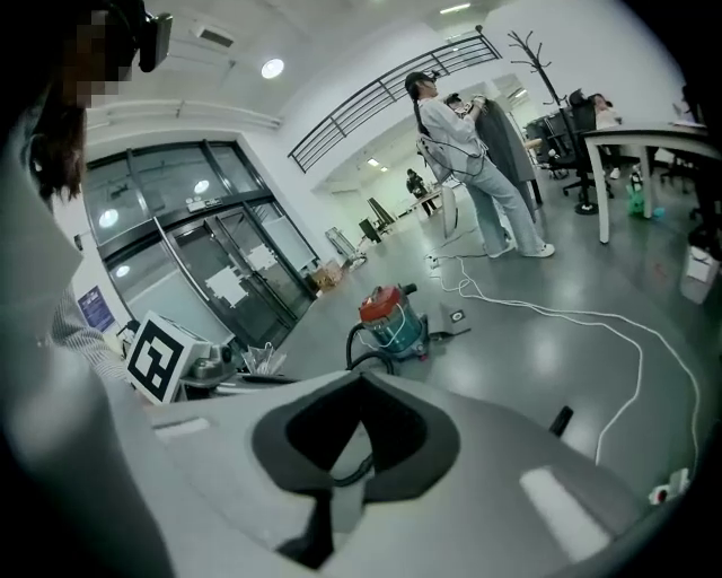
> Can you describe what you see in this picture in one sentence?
A wide, office-like room with a grey floor, where a person in a dark cap stands handling a dark garment near a red-topped vacuum cleaner, with glass doors to the left and desks and chairs to the right.
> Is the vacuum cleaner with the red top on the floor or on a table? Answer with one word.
Floor
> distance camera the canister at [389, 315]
Approximately 90 centimetres.
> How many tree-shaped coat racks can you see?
Just one
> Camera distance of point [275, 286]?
Approximately 289 centimetres.
